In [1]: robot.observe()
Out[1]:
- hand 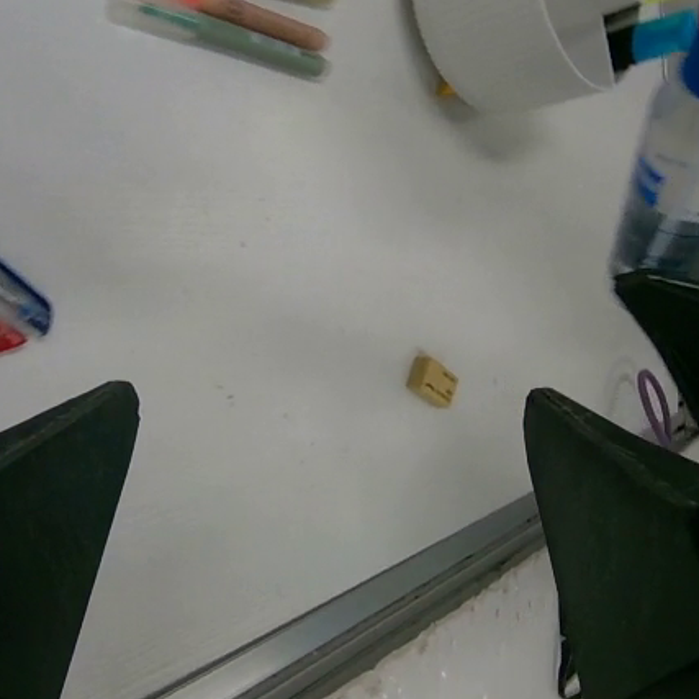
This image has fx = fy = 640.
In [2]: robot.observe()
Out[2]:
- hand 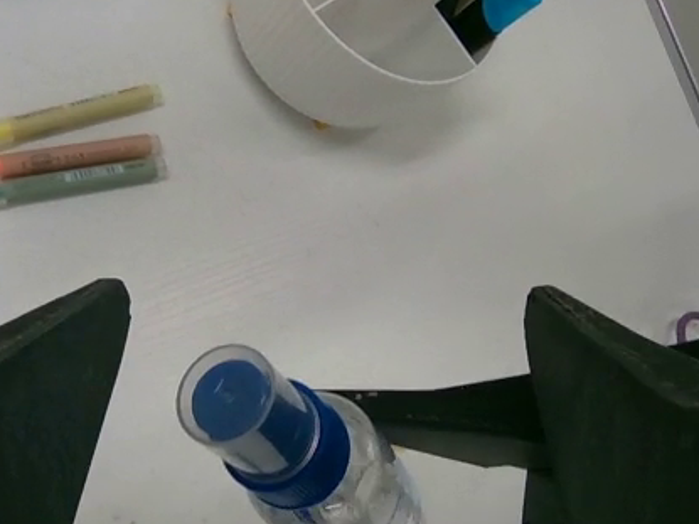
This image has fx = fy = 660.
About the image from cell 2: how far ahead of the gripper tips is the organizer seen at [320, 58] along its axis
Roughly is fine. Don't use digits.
Eight inches.

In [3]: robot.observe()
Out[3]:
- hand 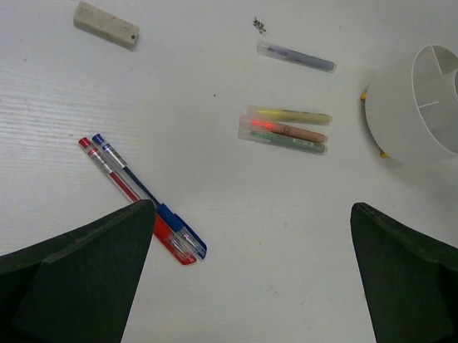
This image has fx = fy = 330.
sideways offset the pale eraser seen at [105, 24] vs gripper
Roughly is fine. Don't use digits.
Left: six inches.

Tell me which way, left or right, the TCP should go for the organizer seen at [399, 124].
Right.

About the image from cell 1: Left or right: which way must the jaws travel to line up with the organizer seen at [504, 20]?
Right.

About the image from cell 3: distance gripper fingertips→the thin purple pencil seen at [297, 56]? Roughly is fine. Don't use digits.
Twelve inches.

